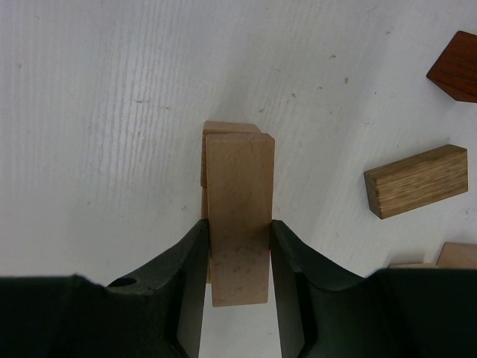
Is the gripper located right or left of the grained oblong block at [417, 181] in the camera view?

left

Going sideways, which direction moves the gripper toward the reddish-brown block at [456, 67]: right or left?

right

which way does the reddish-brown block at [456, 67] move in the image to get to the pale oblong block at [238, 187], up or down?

down

